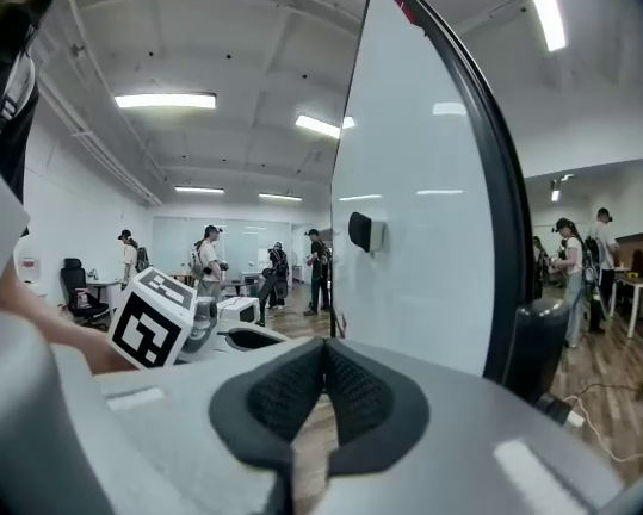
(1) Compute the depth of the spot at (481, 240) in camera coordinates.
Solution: That's 9 centimetres.
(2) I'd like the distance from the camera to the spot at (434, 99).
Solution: Roughly 11 centimetres.
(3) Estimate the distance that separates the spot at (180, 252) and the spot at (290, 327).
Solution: About 401 centimetres apart.
